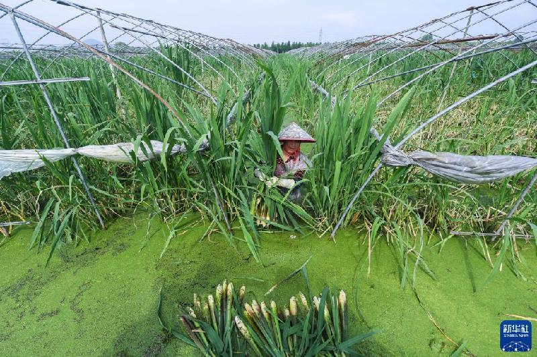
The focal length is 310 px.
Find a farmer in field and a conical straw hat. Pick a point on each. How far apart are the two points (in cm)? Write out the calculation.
Farmer in field: at (290, 162), depth ~ 344.2 cm
Conical straw hat: at (295, 134), depth ~ 321.4 cm
Difference across the image ~ 27.8 cm
Depth difference = 344.2 - 321.4 = 22.8 cm
Total distance = sqrt(difference across the image**2 + depth difference**2) = sqrt(27.8**2 + 22.8**2) = 36.0 cm
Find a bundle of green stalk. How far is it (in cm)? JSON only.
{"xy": [271, 325], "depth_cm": 254.8}
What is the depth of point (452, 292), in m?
2.83
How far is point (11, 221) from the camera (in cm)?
371.1
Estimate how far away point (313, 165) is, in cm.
343.6
